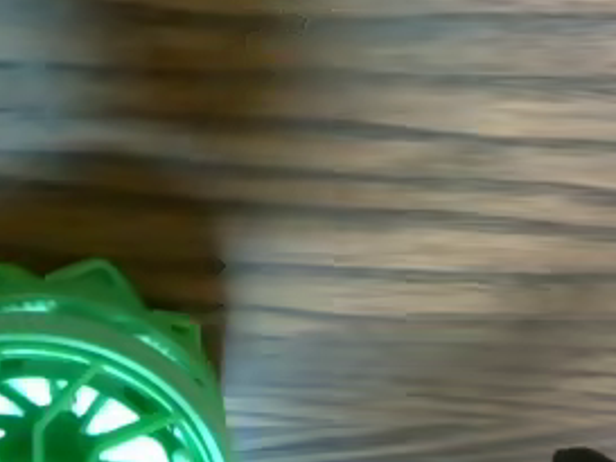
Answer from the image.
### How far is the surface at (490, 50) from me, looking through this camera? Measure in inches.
4.2 in

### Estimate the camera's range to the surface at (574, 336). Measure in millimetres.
126 mm

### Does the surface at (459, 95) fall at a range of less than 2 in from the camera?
No

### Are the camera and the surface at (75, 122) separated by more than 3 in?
Yes

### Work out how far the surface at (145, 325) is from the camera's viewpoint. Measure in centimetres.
9.5 cm

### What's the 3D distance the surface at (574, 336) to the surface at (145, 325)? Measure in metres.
0.071 m

